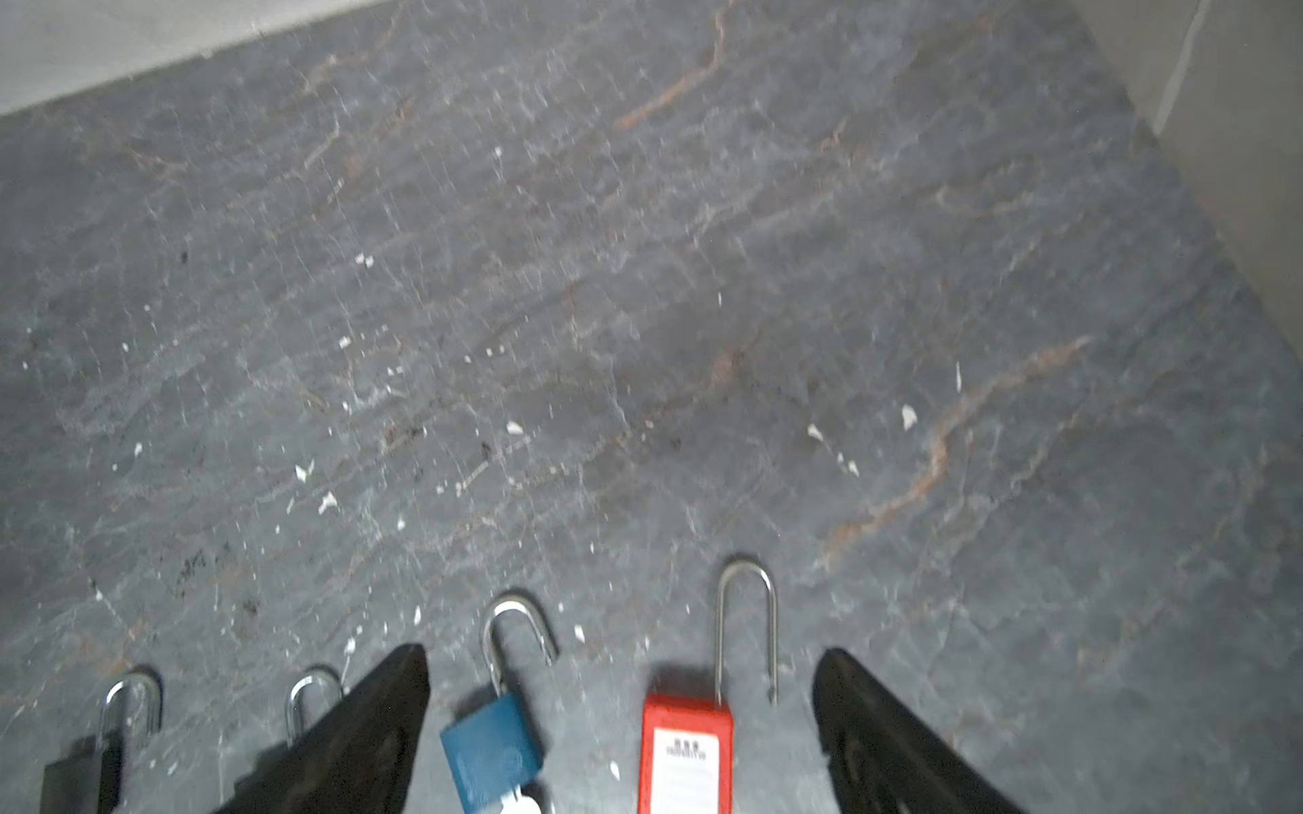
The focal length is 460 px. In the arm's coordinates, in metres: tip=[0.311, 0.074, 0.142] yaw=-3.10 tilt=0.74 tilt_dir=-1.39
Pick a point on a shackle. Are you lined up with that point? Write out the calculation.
Shackle: at (744, 564)
Where the gripper would land, going straight down: (652, 592)
Offset right in the image ≈ 0.045 m
Offset up in the image ≈ 0.012 m
Image right, in the arm's axes = (cos(yaw), sin(yaw)) = (cos(-3.10), sin(-3.10)) = (-0.999, -0.042)
Image up, in the arm's axes = (-sin(yaw), cos(yaw)) = (0.042, -0.999)
Move = offset right × image right + offset up × image up = 0.045 × (-0.999, -0.042) + 0.012 × (0.042, -0.999) = (-0.044, -0.014) m
Target = tip + move = (0.311, 0.074) + (-0.044, -0.014) = (0.267, 0.060) m
Distance to move = √((-0.044)² + (-0.014)²) = 0.046 m
Lined up (within 0.02 m)? 0.046 ≥ 0.02, so no
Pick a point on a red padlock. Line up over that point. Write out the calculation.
Red padlock: at (685, 775)
Where the gripper would land, going straight down: (652, 592)
Offset right in the image ≈ 0.013 m
Offset up in the image ≈ -0.065 m
Image right, in the arm's axes = (cos(yaw), sin(yaw)) = (cos(-3.10), sin(-3.10)) = (-0.999, -0.042)
Image up, in the arm's axes = (-sin(yaw), cos(yaw)) = (0.042, -0.999)
Move = offset right × image right + offset up × image up = 0.013 × (-0.999, -0.042) + (-0.065) × (0.042, -0.999) = (-0.016, 0.064) m
Target = tip + move = (0.311, 0.074) + (-0.016, 0.064) = (0.295, 0.138) m
Distance to move = √((-0.016)² + 0.064²) = 0.066 m
Lined up already (within 0.02 m)? 0.066 ≥ 0.02, so no
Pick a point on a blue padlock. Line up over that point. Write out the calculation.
Blue padlock: at (491, 747)
Where the gripper would land, going straight down: (652, 592)
Offset right in the image ≈ -0.073 m
Offset up in the image ≈ -0.060 m
Image right, in the arm's axes = (cos(yaw), sin(yaw)) = (cos(-3.10), sin(-3.10)) = (-0.999, -0.042)
Image up, in the arm's axes = (-sin(yaw), cos(yaw)) = (0.042, -0.999)
Move = offset right × image right + offset up × image up = -0.073 × (-0.999, -0.042) + (-0.060) × (0.042, -0.999) = (0.070, 0.063) m
Target = tip + move = (0.311, 0.074) + (0.070, 0.063) = (0.381, 0.137) m
Distance to move = √(0.070² + 0.063²) = 0.094 m
Lined up already (within 0.02 m)? 0.094 ≥ 0.02, so no
